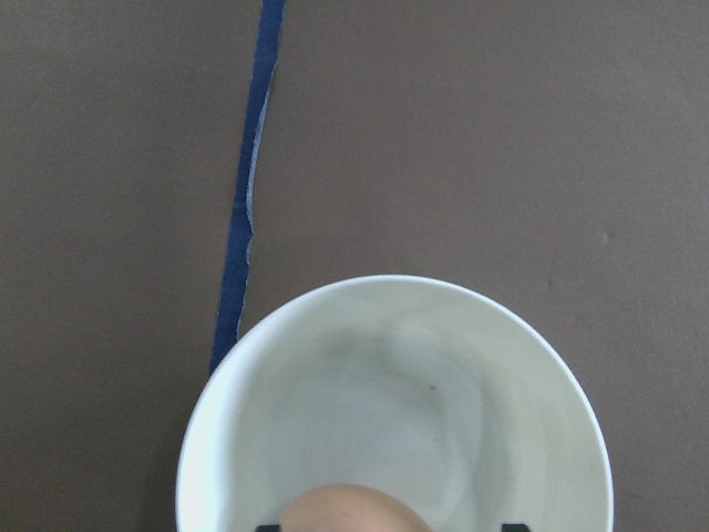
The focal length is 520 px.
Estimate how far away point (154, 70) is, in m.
0.209
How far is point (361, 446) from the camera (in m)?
0.185
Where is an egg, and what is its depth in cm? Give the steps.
Pixel: (351, 509)
Edge pixels: (287, 508), (408, 508)
Span in pixels = 408 - 287 = 121 px
Real span ≈ 4.2 cm
Depth = focal length * real span / span in pixels = 520 * 4.2 / 121 = 18.0 cm
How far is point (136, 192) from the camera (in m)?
0.202
